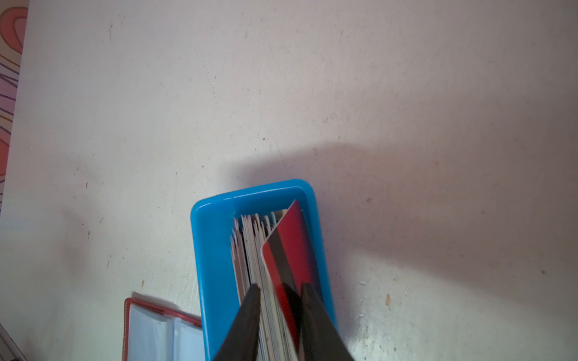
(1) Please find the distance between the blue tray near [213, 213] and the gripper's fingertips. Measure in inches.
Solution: about 3 inches
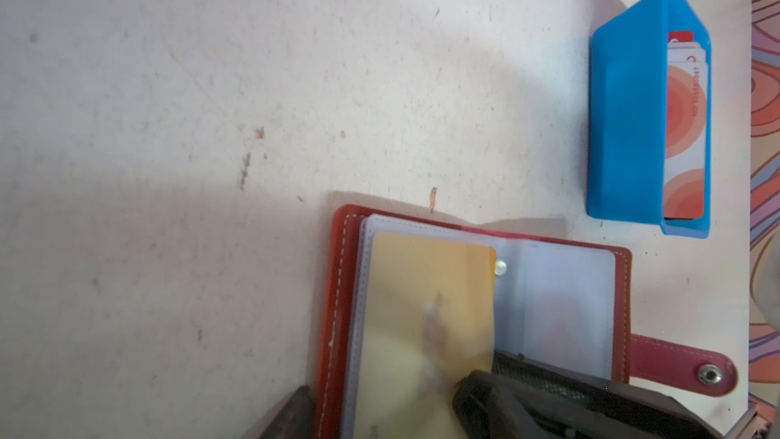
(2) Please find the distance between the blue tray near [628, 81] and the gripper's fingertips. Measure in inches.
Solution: about 8 inches
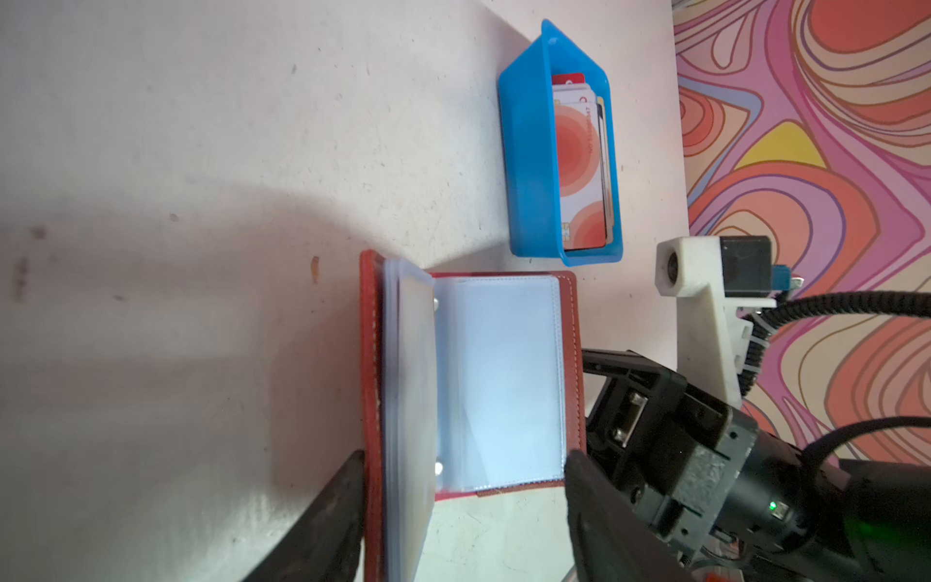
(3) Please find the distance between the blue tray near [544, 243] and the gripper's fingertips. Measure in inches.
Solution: about 5 inches
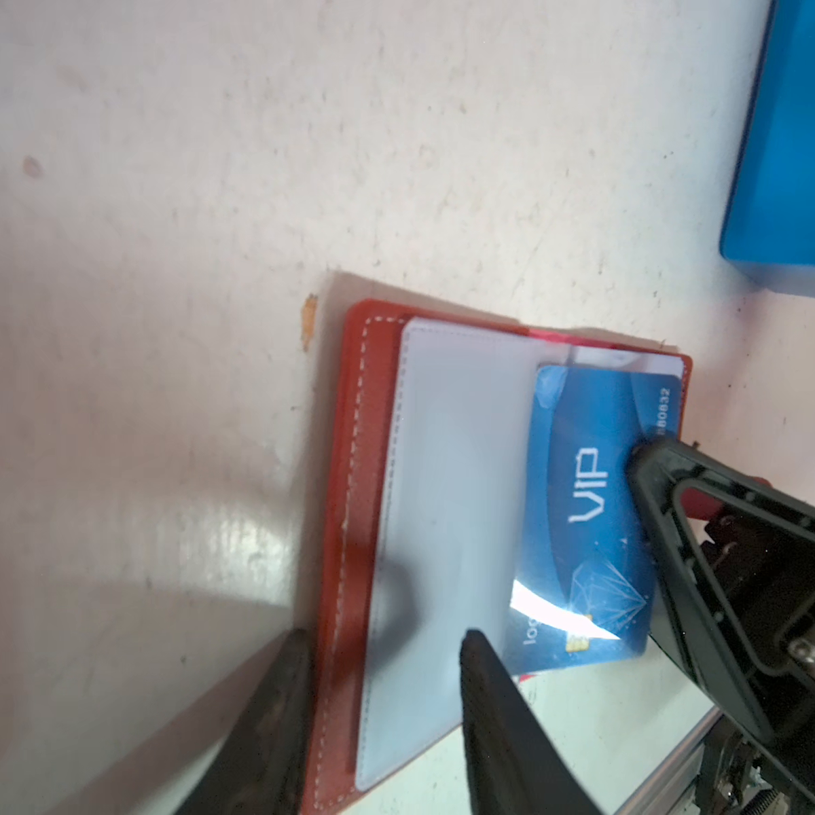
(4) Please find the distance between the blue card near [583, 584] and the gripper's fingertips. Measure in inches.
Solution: about 3 inches
